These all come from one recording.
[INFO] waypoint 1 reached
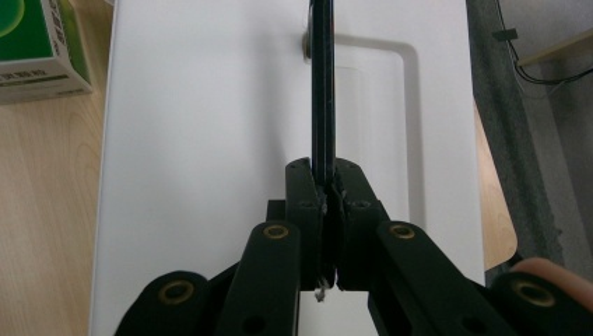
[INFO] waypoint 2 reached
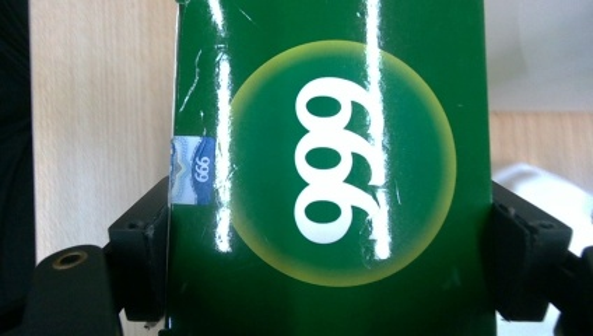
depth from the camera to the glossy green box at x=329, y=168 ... 6.1 cm
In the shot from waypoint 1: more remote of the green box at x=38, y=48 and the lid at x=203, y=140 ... the green box
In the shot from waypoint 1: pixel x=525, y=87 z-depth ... 131.1 cm
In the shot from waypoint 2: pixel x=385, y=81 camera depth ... 6.2 cm
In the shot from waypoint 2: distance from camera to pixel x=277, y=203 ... 6.1 cm
